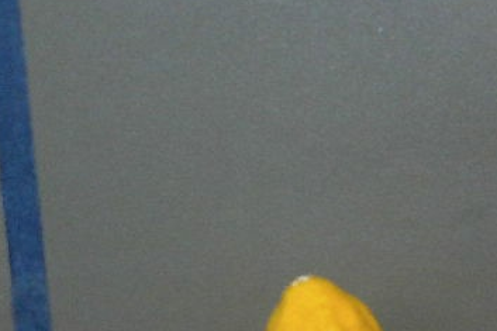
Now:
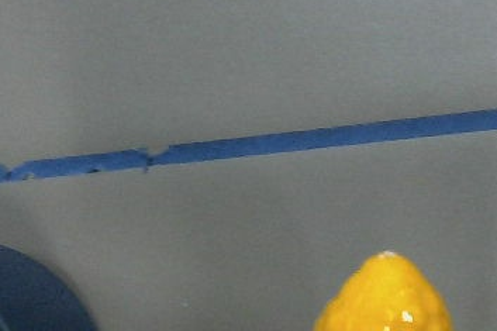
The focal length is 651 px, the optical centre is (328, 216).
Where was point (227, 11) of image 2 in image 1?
out of view
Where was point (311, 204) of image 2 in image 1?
out of view
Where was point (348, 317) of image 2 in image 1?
moved
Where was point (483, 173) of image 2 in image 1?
out of view
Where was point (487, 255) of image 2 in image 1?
out of view
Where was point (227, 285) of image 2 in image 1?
out of view
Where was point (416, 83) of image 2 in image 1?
out of view
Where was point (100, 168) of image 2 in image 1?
out of view
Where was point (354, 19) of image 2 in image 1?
out of view
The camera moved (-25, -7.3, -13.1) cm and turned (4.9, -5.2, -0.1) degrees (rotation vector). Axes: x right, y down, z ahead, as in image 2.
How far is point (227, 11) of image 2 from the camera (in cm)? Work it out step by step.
In image 1: out of view, so can't triangulate
Depth by eye: about 33.9 cm
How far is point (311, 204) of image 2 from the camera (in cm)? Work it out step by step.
In image 1: out of view, so can't triangulate
Depth by eye: about 33.2 cm
